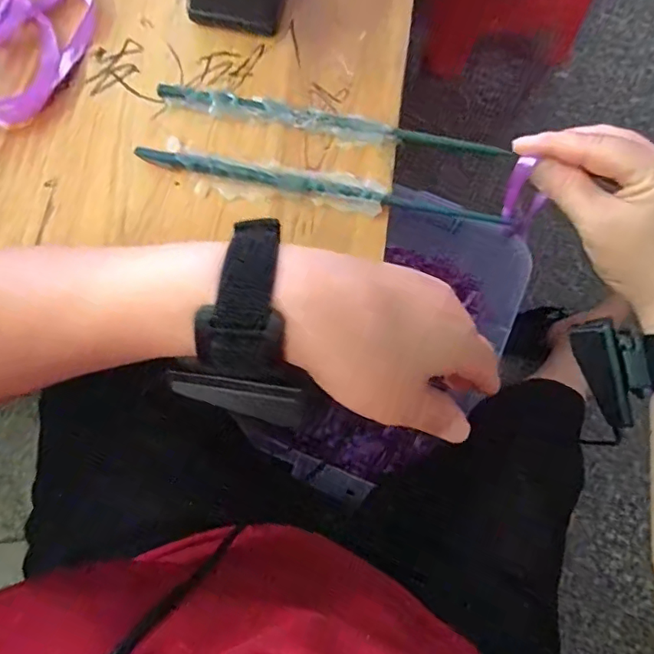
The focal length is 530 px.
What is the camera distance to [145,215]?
1.038 feet

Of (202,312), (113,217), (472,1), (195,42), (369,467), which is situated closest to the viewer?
(202,312)

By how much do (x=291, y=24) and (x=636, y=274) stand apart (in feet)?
0.908

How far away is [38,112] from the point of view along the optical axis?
1.091ft

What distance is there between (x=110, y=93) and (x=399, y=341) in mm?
257

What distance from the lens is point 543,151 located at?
0.327 metres

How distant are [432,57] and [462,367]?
1.134m

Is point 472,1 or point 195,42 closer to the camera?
point 195,42

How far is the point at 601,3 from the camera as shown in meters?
1.342

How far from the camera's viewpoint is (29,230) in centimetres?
30.7

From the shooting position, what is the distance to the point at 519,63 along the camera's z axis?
4.055 feet

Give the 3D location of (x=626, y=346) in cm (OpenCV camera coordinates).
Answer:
(19.0, 1.2, 34.0)

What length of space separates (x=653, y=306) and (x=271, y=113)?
0.855 ft

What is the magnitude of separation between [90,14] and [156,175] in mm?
129

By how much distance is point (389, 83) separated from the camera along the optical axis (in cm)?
36.0

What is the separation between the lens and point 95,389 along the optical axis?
0.539 metres

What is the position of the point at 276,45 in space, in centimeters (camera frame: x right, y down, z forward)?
(-3.4, -19.1, 36.1)

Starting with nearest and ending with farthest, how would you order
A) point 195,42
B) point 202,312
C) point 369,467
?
1. point 202,312
2. point 195,42
3. point 369,467

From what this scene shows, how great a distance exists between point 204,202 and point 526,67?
1188 millimetres

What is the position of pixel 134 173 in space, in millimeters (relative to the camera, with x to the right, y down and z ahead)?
(-118, -94, 323)

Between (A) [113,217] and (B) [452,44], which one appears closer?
(A) [113,217]

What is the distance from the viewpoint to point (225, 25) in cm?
36.3

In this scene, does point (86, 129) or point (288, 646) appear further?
point (86, 129)
